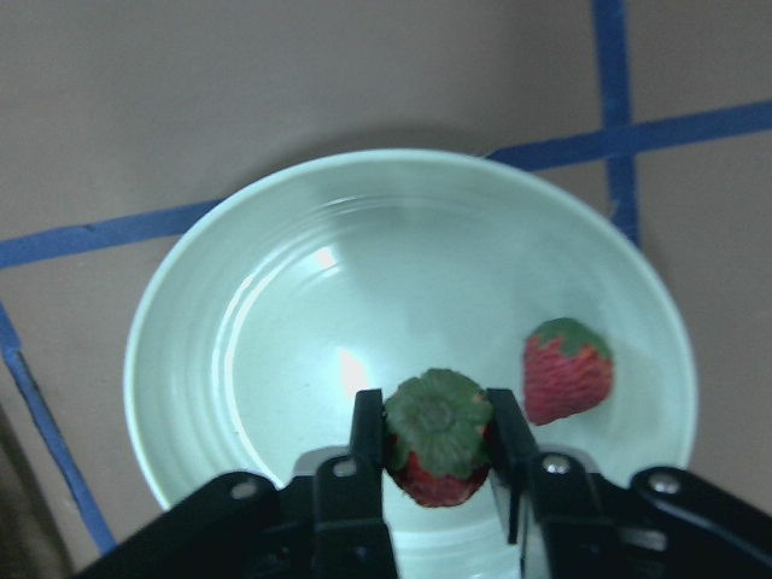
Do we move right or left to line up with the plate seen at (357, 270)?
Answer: left
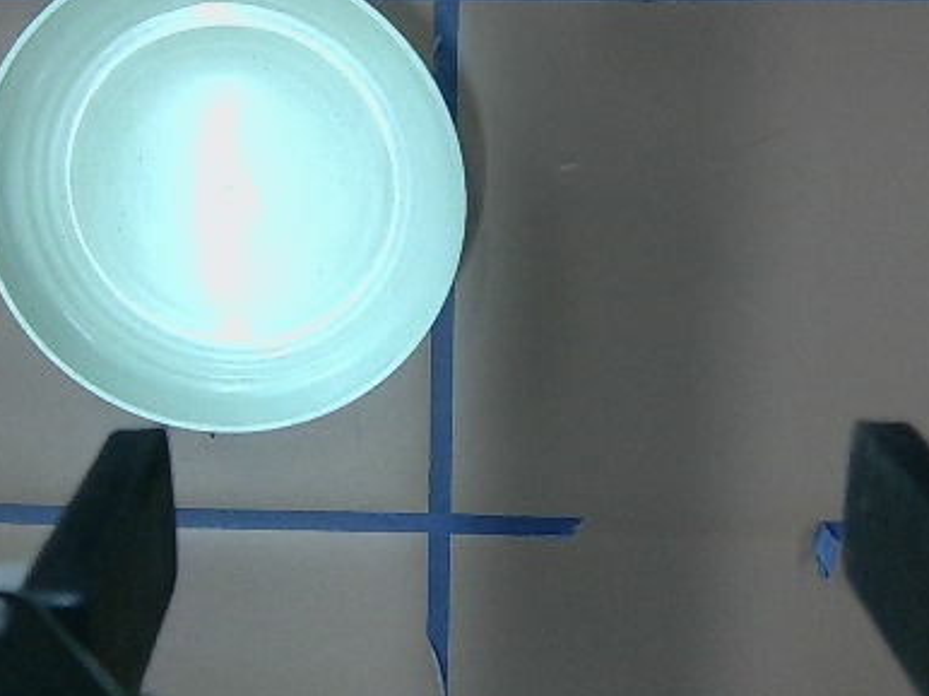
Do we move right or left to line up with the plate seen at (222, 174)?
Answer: left
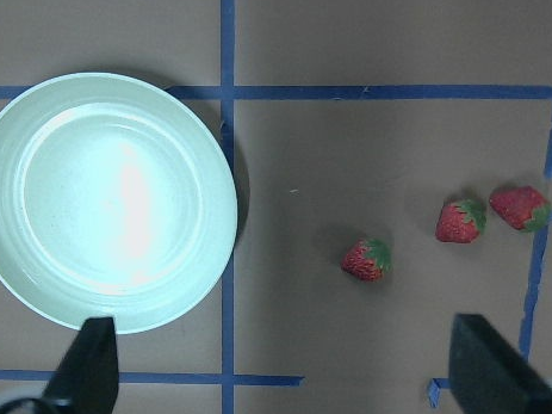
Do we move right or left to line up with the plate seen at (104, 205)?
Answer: left
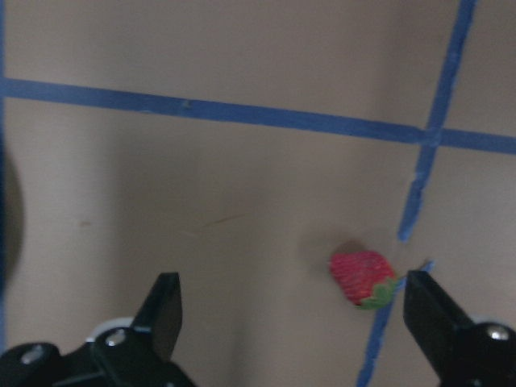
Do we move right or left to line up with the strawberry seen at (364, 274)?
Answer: right
